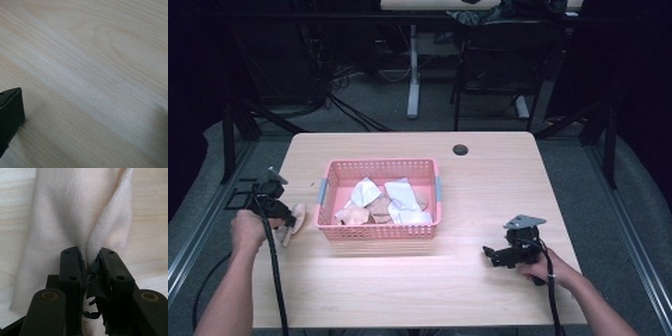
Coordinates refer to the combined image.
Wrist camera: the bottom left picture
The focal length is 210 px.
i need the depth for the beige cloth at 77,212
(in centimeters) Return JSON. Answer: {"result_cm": 9.1}
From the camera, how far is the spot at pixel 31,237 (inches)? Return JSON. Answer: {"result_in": 3.8}
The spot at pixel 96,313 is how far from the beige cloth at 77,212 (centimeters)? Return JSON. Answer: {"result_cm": 4.5}
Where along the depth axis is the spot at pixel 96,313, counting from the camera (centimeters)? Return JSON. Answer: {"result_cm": 9.0}
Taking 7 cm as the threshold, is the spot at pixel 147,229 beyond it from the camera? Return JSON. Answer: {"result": true}
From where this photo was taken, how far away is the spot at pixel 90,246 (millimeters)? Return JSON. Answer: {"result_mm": 96}
